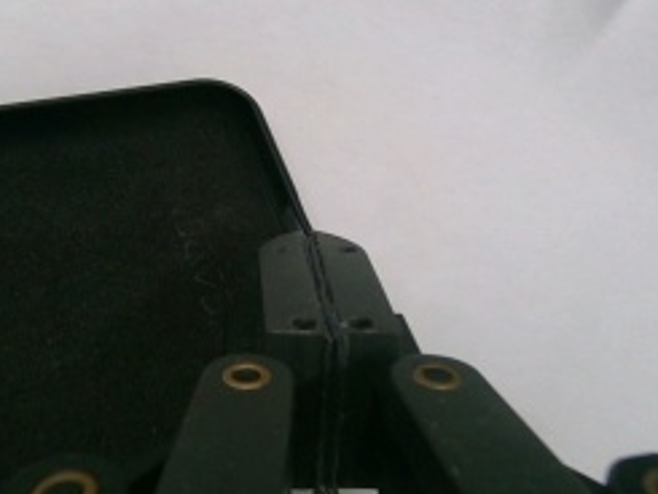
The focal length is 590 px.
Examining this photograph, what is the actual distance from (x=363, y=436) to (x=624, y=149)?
131 mm

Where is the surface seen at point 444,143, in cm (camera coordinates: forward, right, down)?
(15.2, 2.8, -2.6)

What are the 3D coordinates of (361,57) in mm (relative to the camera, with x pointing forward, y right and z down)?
(160, 8, -51)

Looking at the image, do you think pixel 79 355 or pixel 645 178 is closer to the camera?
pixel 79 355

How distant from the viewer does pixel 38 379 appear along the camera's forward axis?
91 mm

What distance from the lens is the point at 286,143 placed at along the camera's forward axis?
0.453 ft

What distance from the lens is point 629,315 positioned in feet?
0.459

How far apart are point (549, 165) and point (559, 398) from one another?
6.2 centimetres

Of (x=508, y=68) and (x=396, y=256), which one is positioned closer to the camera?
(x=396, y=256)

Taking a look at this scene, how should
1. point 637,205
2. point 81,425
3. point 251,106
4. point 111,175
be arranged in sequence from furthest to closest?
point 637,205
point 251,106
point 111,175
point 81,425

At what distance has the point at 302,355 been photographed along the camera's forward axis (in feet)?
0.234

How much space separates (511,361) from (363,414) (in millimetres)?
62

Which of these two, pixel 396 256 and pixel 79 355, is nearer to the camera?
pixel 79 355

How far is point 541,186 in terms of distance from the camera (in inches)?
6.02

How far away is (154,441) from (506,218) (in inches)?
3.75

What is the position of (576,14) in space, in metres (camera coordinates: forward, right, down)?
(0.195, 0.077, -0.073)

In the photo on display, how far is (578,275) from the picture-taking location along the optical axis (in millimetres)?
142

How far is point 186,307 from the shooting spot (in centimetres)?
10.4

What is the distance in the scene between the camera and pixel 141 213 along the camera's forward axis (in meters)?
0.111

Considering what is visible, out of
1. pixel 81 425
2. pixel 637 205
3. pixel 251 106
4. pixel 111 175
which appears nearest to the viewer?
pixel 81 425

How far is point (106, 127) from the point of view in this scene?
127 mm

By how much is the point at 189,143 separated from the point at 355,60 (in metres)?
0.055
